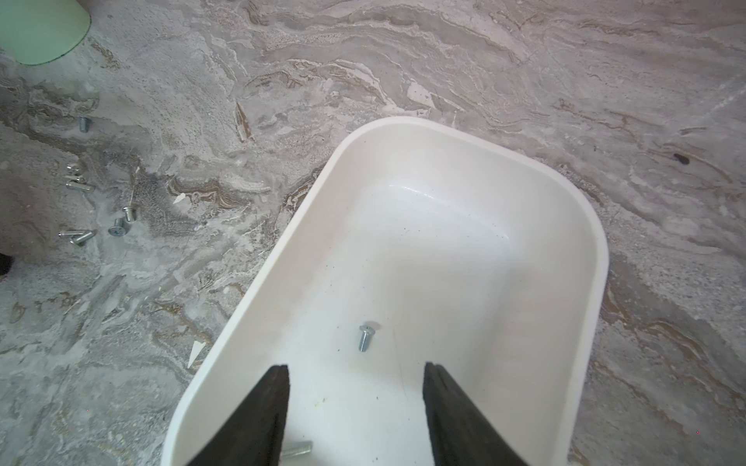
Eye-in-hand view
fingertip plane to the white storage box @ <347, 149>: 11.9 centimetres.
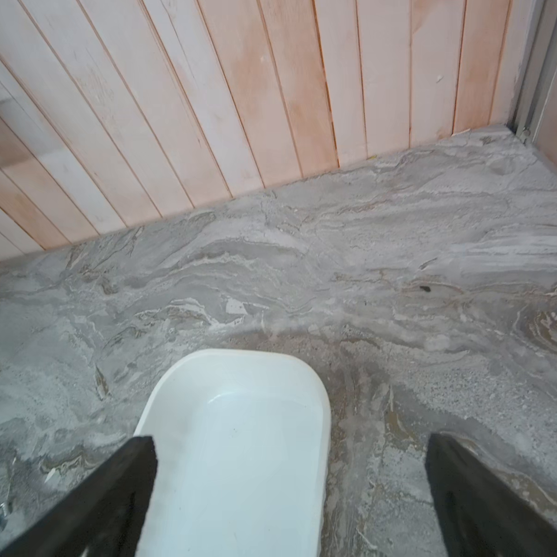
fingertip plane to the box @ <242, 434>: 14.5 centimetres.
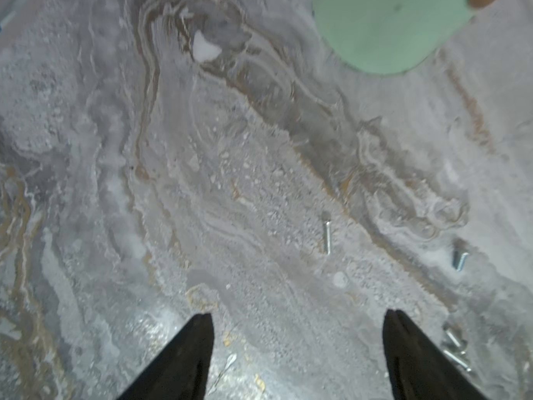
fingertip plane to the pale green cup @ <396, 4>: 9.4 centimetres.
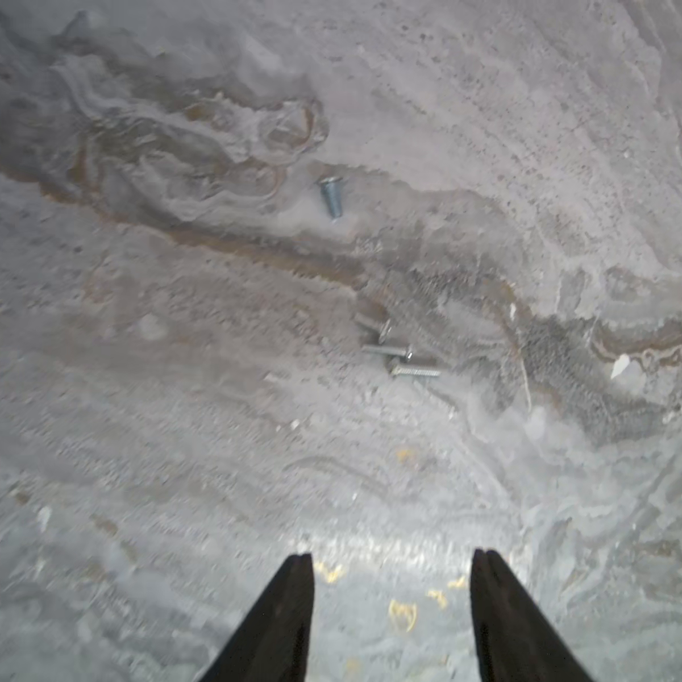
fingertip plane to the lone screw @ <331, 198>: 10.6 centimetres.
